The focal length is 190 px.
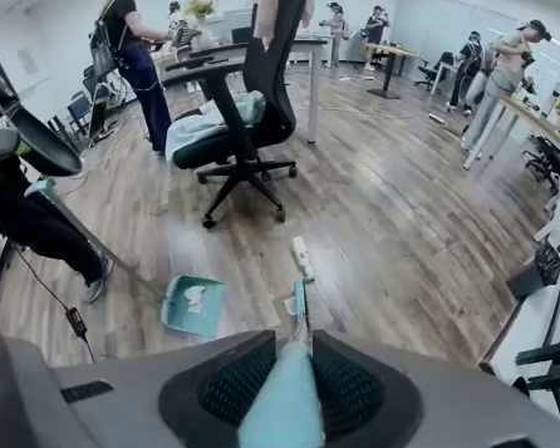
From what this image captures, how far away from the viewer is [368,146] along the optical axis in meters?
1.464

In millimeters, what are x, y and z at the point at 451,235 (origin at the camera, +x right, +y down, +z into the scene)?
(1031, 49, 888)

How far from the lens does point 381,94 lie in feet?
7.894

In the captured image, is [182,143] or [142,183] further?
[142,183]

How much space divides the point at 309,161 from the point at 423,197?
2.771 feet

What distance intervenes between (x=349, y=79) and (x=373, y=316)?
3940mm

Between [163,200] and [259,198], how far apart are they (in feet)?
2.231

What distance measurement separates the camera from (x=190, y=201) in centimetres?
118.3

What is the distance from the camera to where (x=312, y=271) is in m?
0.816

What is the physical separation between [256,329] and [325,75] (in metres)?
4.194

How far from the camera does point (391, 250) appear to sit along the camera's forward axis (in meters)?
0.867

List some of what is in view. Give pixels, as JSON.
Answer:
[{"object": "teal broom handle", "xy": [280, 434]}]

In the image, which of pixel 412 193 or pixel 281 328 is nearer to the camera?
pixel 281 328

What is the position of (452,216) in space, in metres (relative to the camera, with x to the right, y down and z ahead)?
(1.133, -0.073, 0.972)

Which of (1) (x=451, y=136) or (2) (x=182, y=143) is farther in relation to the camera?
(1) (x=451, y=136)

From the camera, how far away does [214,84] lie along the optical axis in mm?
493

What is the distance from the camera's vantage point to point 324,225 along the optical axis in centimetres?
99.0

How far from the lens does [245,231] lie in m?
1.001
